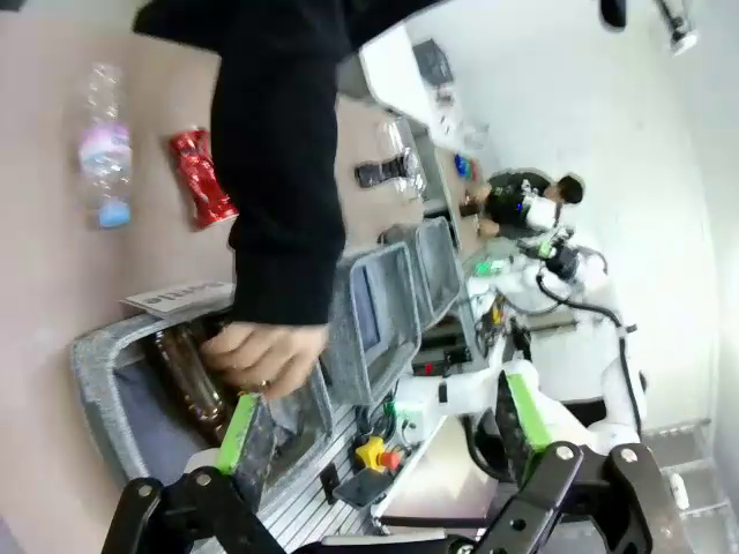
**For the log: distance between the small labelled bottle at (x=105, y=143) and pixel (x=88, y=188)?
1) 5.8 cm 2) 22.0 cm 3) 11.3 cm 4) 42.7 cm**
1

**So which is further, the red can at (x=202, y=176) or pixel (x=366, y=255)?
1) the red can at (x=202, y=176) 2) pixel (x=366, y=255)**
2

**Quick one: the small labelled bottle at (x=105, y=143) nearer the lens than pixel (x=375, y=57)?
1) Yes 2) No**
1

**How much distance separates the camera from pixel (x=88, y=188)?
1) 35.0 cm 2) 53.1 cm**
1

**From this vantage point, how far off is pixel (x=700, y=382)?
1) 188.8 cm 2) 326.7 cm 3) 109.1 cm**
2

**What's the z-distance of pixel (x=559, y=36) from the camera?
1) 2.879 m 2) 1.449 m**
1

